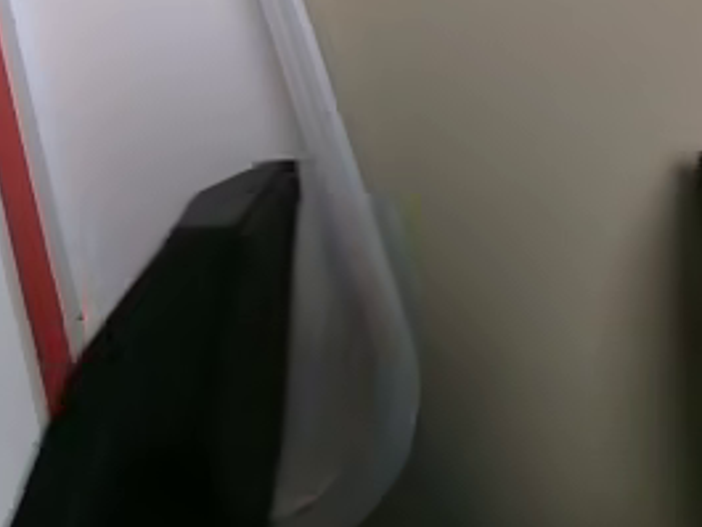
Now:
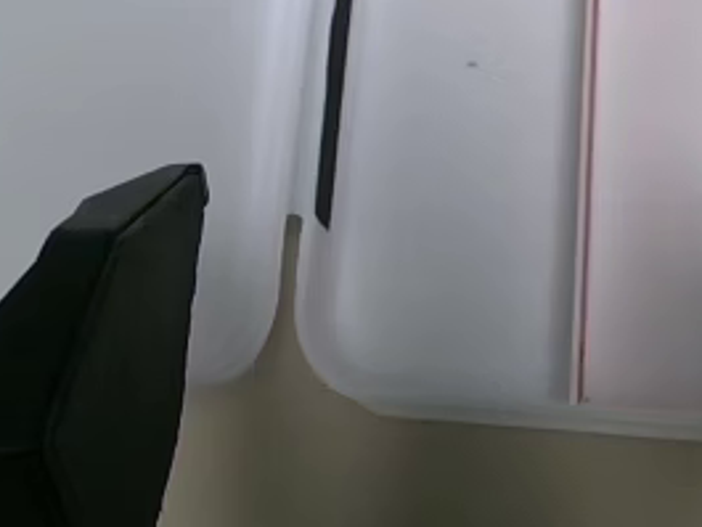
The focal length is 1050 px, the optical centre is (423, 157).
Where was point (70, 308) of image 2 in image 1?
on the gripper
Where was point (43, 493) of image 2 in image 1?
on the gripper
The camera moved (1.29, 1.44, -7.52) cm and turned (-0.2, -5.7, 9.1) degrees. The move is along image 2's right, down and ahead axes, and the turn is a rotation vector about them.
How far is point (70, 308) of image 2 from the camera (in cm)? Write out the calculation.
Match in image 1: it moves with the camera, so can't triangulate
Estimated depth ≈ 9.0 cm
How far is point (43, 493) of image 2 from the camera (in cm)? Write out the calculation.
Match in image 1: it moves with the camera, so can't triangulate
Estimated depth ≈ 7.9 cm
